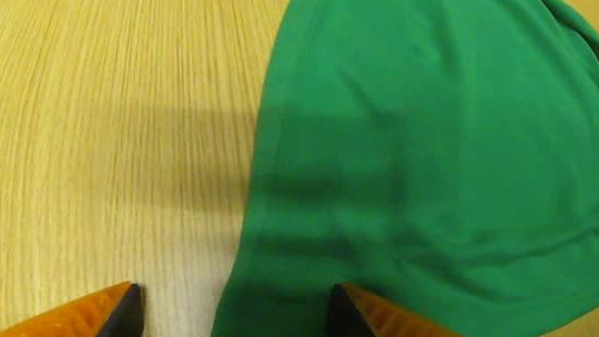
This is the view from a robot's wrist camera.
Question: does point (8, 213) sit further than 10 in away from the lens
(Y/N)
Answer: N

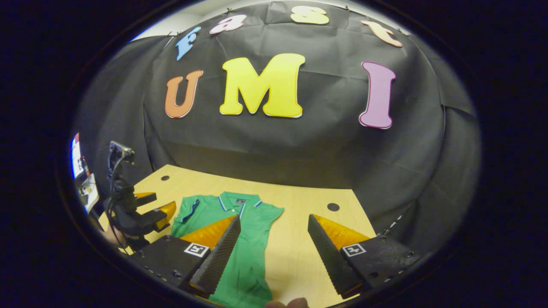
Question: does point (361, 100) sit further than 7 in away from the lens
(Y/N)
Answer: Y

